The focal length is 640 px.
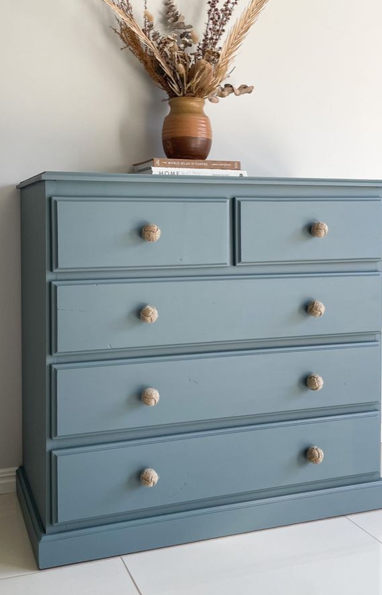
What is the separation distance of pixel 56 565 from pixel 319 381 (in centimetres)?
78

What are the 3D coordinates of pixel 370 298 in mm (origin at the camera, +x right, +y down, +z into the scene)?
(495, 3, 1781)

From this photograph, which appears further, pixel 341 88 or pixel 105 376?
pixel 341 88

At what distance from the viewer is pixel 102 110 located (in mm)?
1920

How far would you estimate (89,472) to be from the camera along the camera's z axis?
1.53 meters

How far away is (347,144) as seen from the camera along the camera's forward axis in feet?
7.36

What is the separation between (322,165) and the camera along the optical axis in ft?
7.26

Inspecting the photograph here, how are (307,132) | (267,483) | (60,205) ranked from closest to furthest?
(60,205) < (267,483) < (307,132)

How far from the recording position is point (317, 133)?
86.5 inches

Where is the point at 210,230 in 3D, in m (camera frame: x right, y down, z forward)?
(0.05, -0.17, 1.58)

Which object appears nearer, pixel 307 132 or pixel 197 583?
pixel 197 583

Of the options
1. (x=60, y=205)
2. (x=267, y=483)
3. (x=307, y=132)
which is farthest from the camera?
(x=307, y=132)

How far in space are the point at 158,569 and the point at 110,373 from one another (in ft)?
1.54

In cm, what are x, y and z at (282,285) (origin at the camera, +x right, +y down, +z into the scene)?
(24, -3, 167)

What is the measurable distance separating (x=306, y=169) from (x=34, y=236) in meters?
1.02

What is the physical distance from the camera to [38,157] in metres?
1.86

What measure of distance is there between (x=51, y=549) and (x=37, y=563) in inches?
2.1

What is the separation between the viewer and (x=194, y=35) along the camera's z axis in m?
1.88

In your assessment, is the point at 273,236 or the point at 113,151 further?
the point at 113,151

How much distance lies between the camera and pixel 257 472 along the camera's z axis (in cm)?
170

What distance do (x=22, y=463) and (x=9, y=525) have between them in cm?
25

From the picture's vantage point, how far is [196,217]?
5.14 feet

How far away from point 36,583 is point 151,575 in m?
0.26
